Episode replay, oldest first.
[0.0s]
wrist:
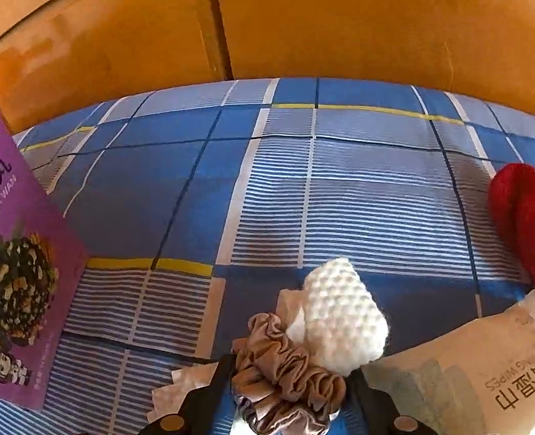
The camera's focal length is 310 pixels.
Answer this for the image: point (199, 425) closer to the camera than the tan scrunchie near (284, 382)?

yep

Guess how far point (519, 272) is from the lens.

137 millimeters

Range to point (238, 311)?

143 millimeters

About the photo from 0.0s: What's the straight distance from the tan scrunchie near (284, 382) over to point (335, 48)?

309 millimeters

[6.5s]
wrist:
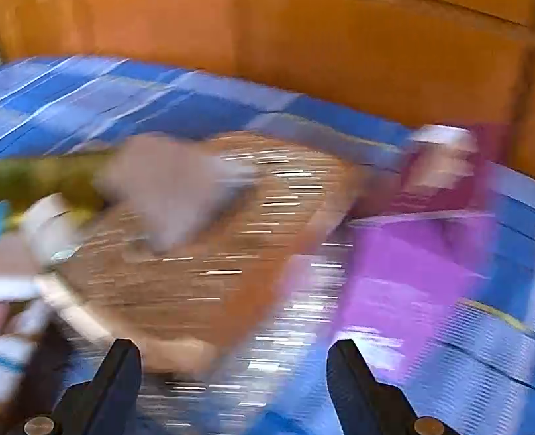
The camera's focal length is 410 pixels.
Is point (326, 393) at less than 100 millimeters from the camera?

nope

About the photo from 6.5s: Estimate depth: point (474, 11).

364 millimeters

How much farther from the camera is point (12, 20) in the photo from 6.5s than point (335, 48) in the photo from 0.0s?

1151 millimeters

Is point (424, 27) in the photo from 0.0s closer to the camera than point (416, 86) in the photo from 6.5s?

yep

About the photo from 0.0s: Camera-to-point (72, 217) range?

200 millimeters

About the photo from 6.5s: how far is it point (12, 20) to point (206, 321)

1954 millimeters

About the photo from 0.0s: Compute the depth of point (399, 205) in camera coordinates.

175 millimeters

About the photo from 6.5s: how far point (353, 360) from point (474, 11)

425 millimeters

